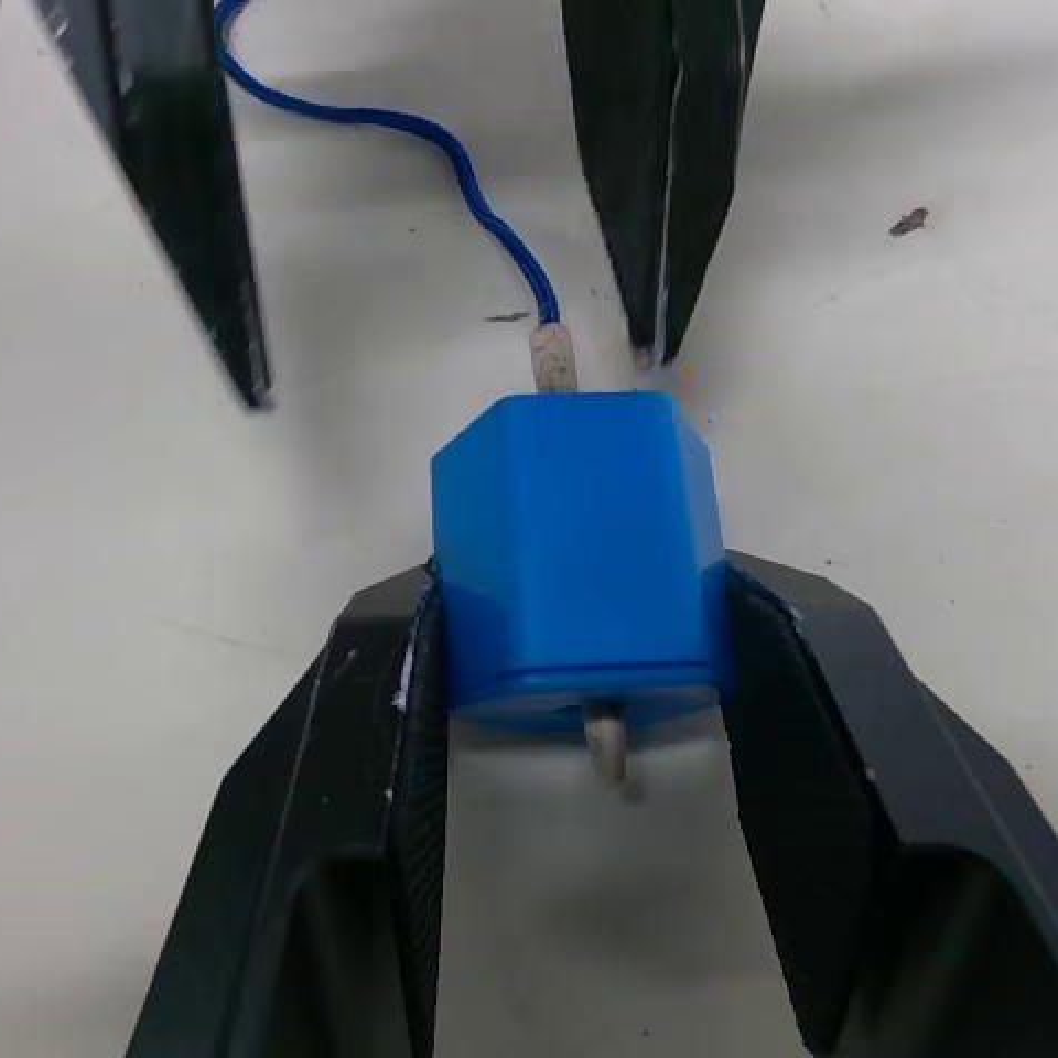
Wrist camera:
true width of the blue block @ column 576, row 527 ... 3.0cm
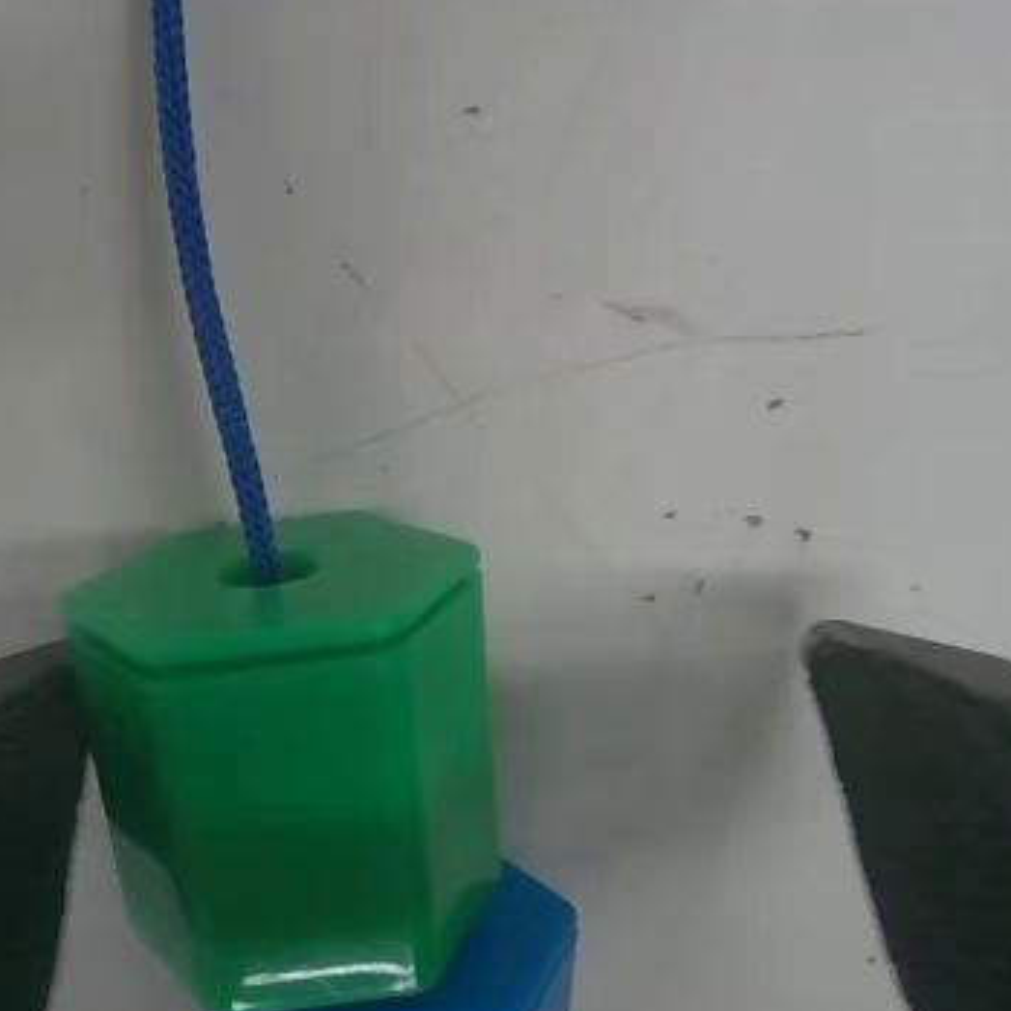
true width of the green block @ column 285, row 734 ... 3.1cm
